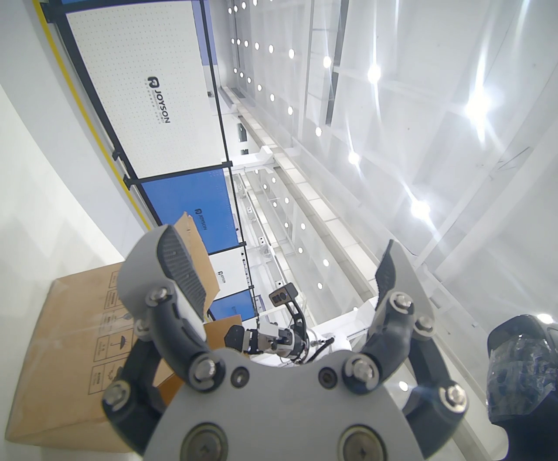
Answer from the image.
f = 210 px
the surface at (296, 239) → the surface at (479, 235) length: 21.0 ft
the surface at (446, 318) distance from viewpoint: 20.2 ft
the surface at (199, 202) range from camera: 9.0 ft
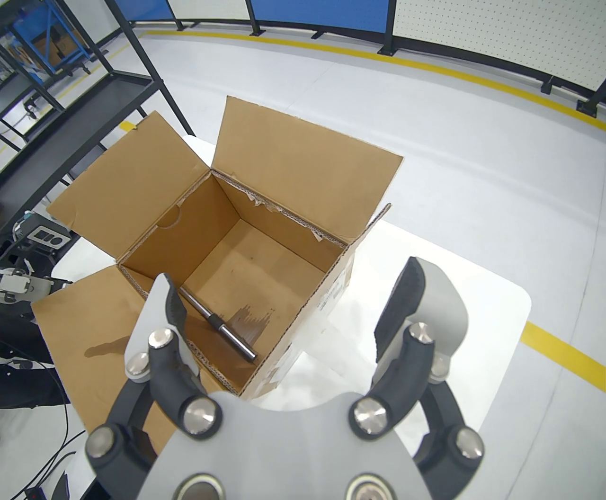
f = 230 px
the surface at (136, 422) → the surface at (435, 84) length: 7.4 ft
the surface at (150, 27) distance from viewpoint: 9.6 ft
the surface at (158, 261) range from camera: 1.4 ft
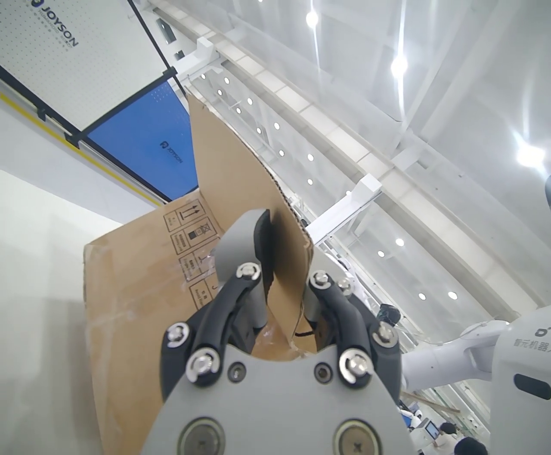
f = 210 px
the surface at (78, 22) → the surface at (470, 255) length: 28.8 ft
the surface at (78, 22) distance from viewpoint: 4.2 ft
the surface at (113, 164) range from camera: 7.2 ft
